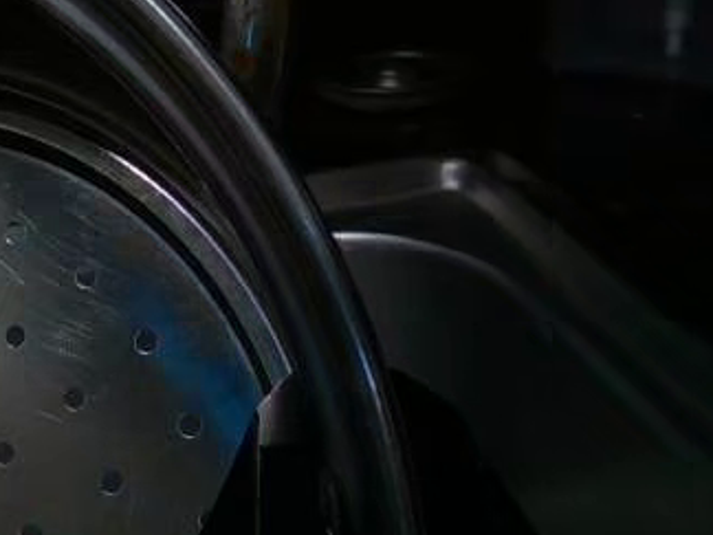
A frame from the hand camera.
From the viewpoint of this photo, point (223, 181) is 3.0 inches away.
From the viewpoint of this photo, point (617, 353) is 12.1 inches away.
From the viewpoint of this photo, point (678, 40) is 17.9 inches away.
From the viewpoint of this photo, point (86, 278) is 5.3 inches away.
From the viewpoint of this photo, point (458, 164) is 16.8 inches away.
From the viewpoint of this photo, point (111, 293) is 5.3 inches away.
